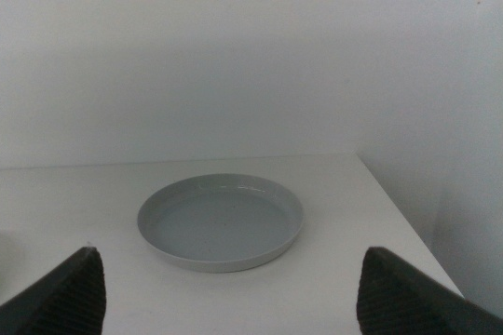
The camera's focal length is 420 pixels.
Prompt: I need to know whether the grey bowl at pixel [221, 220] is less than 91 cm from the hand's fingertips.
Response: Yes

